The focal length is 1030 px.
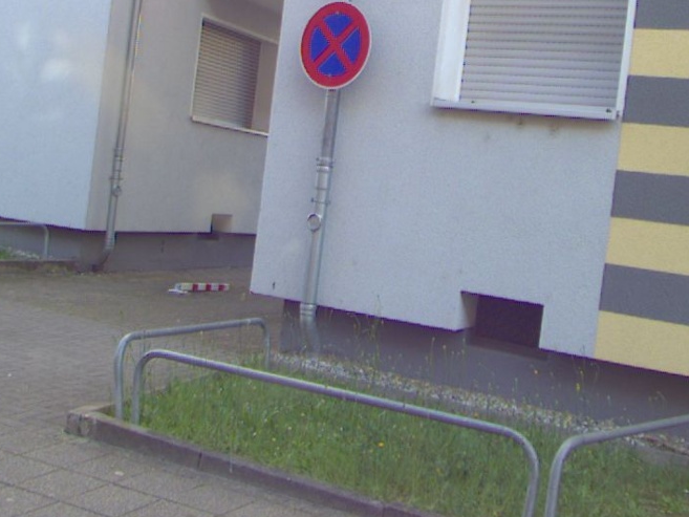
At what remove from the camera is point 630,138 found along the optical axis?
246 inches

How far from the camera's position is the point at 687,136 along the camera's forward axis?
6113 mm

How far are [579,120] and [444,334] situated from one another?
1660 millimetres

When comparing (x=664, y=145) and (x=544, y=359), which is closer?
(x=664, y=145)

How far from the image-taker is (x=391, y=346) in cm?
724

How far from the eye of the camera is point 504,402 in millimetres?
6726

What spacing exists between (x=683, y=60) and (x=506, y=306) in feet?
6.34

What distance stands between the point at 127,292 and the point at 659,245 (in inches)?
255

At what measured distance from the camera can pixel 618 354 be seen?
6285 millimetres

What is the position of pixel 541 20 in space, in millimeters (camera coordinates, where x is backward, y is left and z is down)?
(-6831, -1311, -1524)

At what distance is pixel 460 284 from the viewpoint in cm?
681

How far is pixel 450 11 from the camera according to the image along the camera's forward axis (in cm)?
684

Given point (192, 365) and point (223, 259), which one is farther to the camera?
point (223, 259)

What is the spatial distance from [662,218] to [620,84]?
0.94 metres

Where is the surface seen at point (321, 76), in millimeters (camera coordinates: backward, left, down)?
(-7118, 155, -1219)

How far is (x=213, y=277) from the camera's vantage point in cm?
1370

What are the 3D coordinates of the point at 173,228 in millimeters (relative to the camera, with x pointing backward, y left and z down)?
(-13406, 2220, -382)

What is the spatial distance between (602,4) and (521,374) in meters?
2.37

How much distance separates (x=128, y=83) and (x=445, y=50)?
598cm

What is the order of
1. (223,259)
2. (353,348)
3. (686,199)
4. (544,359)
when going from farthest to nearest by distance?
(223,259) → (353,348) → (544,359) → (686,199)

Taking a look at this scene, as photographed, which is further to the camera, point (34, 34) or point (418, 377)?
point (34, 34)

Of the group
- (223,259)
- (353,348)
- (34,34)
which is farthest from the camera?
(223,259)

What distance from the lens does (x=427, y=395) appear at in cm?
671
